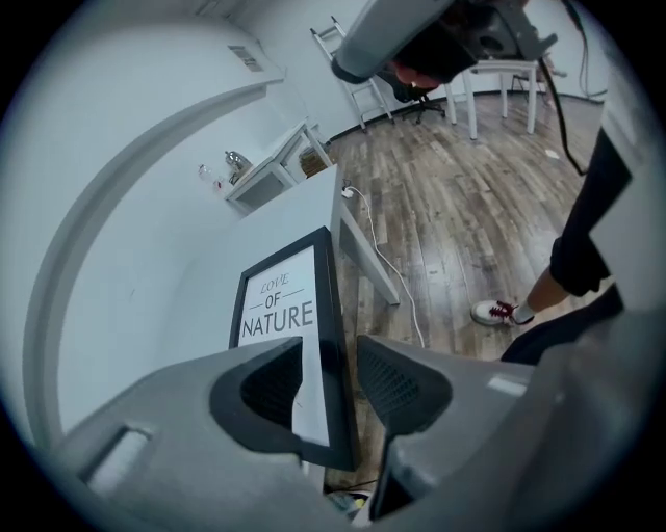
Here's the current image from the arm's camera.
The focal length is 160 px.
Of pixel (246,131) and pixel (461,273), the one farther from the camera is pixel (246,131).
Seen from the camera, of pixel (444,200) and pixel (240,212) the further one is pixel (240,212).
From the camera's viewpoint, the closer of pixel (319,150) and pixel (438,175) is pixel (438,175).
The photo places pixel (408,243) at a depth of 91 centimeters.
